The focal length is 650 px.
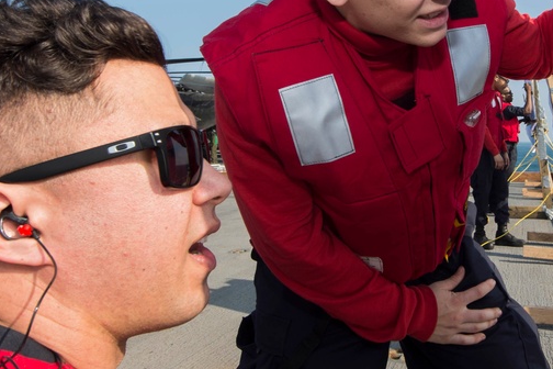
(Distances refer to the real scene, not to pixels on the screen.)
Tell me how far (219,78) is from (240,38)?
13cm

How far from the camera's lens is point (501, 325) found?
7.15 ft

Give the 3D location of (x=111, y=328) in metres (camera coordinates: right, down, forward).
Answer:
(-0.31, 0.27, 1.34)

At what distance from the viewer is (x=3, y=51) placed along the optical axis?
1.27 metres

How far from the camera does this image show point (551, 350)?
4.04 meters

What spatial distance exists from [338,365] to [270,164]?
0.74 m

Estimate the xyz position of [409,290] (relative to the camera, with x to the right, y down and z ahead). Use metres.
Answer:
(0.43, 0.34, 2.05)

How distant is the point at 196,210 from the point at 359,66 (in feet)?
2.33

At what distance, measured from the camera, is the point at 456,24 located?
6.22 ft

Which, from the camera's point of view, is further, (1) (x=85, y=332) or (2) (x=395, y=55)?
(2) (x=395, y=55)

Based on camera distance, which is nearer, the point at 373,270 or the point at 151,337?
the point at 373,270

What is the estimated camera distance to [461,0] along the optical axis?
1.91 metres

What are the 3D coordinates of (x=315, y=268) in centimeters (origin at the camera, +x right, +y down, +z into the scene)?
(12, 24, 193)

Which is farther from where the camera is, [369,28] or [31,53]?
[369,28]

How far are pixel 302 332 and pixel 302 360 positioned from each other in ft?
0.29

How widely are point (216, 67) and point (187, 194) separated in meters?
0.60

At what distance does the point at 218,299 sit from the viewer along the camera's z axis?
214 inches

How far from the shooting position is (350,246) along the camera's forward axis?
6.90 feet

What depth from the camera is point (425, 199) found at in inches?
77.1

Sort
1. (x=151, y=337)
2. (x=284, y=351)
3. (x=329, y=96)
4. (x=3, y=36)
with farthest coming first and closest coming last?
1. (x=151, y=337)
2. (x=284, y=351)
3. (x=329, y=96)
4. (x=3, y=36)

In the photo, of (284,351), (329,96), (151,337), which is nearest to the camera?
(329,96)

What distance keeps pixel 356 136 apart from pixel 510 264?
524 cm

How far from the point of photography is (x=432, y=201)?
1.97 meters
